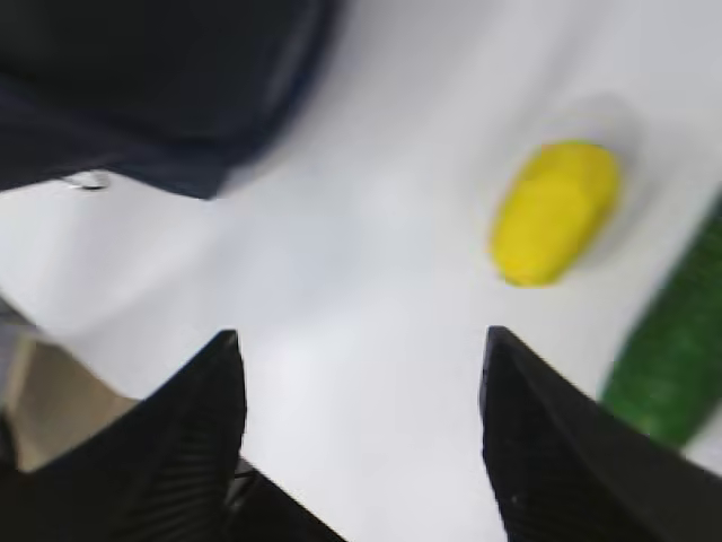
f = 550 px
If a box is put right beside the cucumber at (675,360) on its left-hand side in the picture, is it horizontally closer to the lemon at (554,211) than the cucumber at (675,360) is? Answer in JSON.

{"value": "yes"}

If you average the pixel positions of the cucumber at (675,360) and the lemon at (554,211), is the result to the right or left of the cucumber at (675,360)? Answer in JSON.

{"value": "left"}

